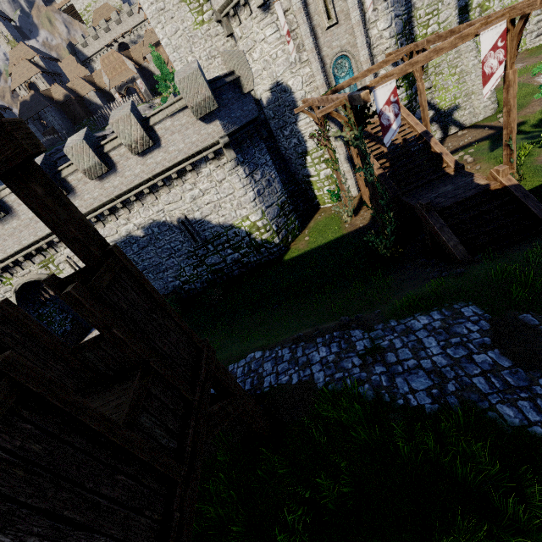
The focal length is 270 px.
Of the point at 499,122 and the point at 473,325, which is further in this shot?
the point at 499,122

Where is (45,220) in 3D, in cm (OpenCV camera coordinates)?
(-264, -59, 317)

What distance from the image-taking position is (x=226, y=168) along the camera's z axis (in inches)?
642

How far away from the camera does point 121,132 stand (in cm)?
1406

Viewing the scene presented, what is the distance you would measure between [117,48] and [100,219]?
217 feet

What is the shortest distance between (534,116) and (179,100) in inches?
883

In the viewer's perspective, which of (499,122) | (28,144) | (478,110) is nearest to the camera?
(28,144)

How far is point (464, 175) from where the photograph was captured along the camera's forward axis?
12438 millimetres

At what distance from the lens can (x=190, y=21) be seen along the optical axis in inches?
721

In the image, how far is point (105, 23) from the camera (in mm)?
56656

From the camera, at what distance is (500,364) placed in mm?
5449

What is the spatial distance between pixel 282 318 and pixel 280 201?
9353mm

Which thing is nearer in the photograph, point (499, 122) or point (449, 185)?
point (449, 185)

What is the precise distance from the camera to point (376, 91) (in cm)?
964

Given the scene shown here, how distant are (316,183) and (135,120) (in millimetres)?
13101

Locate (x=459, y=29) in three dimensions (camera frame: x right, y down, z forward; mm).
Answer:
(7871, -10100, 11320)

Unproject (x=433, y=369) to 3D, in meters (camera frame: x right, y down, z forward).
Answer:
(3.46, 2.10, 5.77)

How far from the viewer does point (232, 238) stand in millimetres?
18656

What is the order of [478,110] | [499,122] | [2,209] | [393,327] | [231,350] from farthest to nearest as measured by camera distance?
1. [478,110]
2. [499,122]
3. [2,209]
4. [231,350]
5. [393,327]

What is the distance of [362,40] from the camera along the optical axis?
1633cm

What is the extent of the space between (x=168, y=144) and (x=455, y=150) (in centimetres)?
1821

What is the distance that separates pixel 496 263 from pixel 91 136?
63.8 feet

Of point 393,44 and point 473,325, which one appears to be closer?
point 473,325
